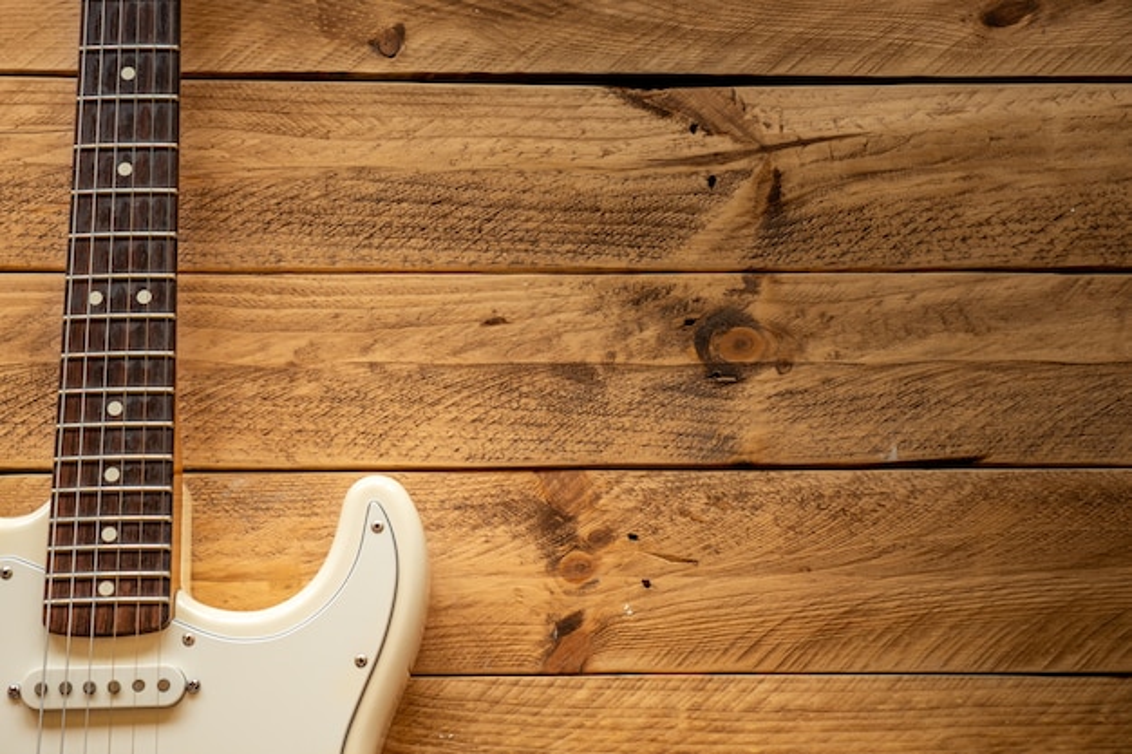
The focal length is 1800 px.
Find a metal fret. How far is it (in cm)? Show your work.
Position in the image: (107, 599)
Opposite edges: (46, 599), (170, 597)
Span in pixels = sqrt((170 - 46)**2 + (599 - 597)**2) = 124 px
Real span ~ 5.5 cm
Depth = focal length * real span / span in pixels = 1800 * 5.5 / 124 = 79.8 cm
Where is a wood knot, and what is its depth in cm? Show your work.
Position in the image: (738, 346)
Opposite edges: (693, 339), (792, 355)
Span in pixels = sqrt((792 - 693)**2 + (355 - 339)**2) = 100 px
Real span ~ 5.0 cm
Depth = focal length * real span / span in pixels = 1800 * 5.0 / 100 = 90.0 cm
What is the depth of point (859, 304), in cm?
90.2
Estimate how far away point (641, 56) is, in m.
0.909
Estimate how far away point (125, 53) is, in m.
0.834
